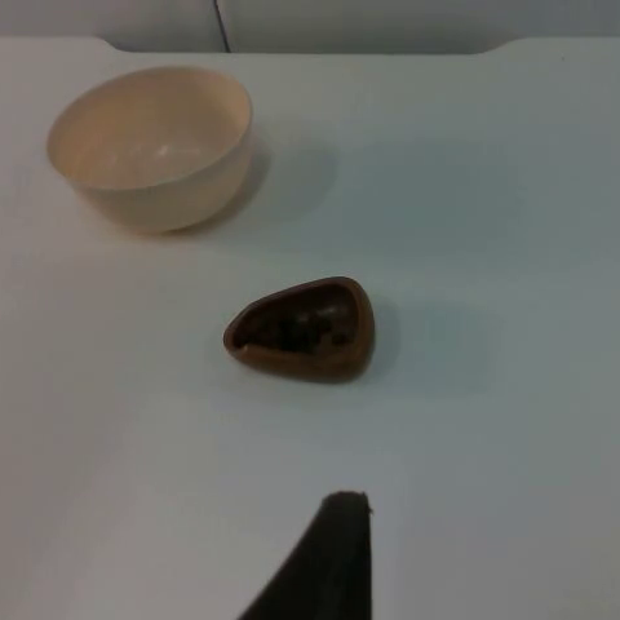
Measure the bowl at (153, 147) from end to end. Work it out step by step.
Physical size ≈ 14.0 cm
Edge pixels: (47, 149), (253, 149)
Size in pixels = 253 - 47 = 206 px
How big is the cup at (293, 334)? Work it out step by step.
Physical size ≈ 9.4 cm
Edge pixels: (224, 343), (373, 324)
Size in pixels = sqrt((373 - 224)^2 + (343 - 324)^2) = 150 px
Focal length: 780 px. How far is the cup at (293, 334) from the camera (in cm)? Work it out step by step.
Distance from the camera = focal length * physical size / size in pixels = 780 * 9.4 / 150 = 48.9 cm
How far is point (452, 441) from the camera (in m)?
0.452
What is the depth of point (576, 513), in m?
0.417
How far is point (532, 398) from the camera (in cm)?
46.6
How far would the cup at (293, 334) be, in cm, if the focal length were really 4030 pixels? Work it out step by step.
Distance from the camera = focal length * physical size / size in pixels = 4030 * 9.4 / 150 = 252.5 cm
